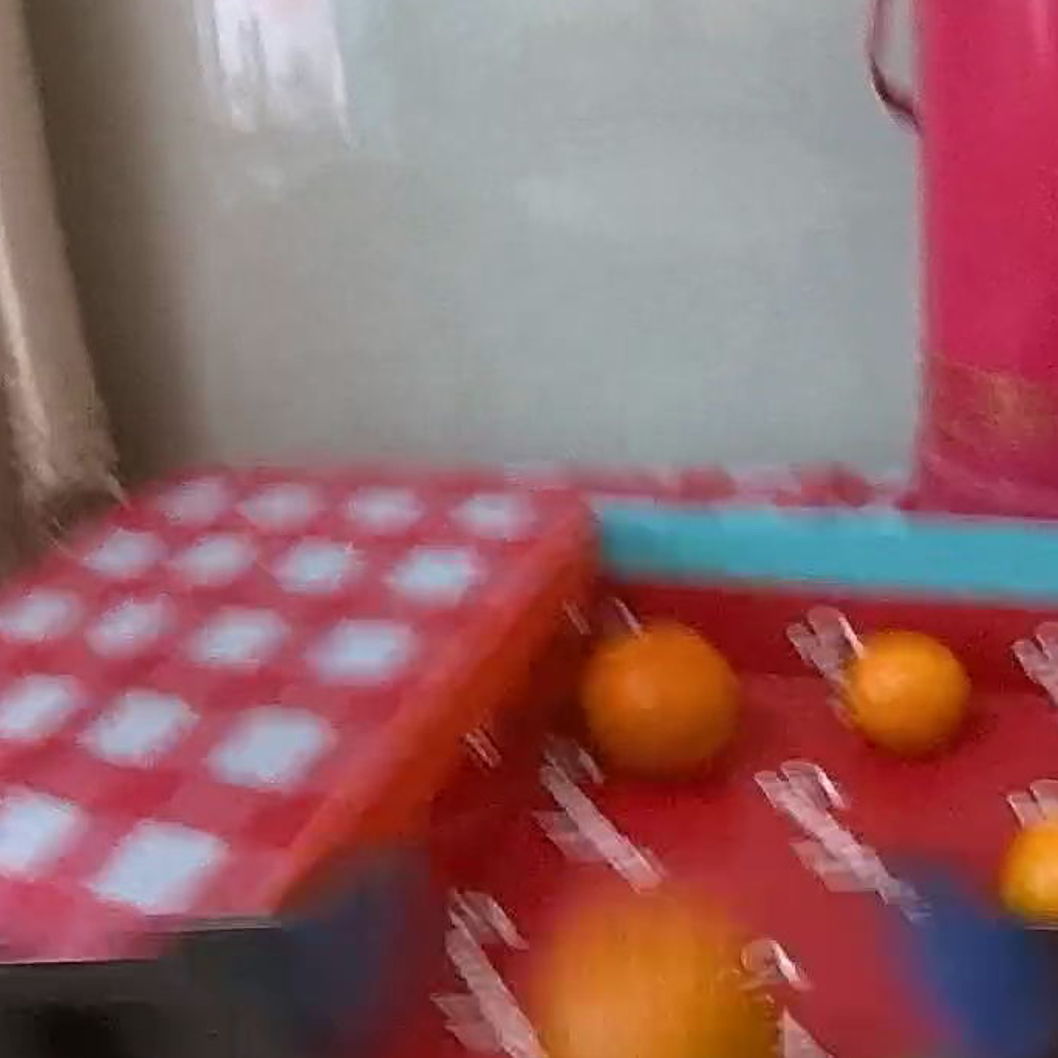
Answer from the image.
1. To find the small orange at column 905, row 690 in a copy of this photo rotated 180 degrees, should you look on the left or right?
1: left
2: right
1
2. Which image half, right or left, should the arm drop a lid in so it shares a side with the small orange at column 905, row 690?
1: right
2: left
1
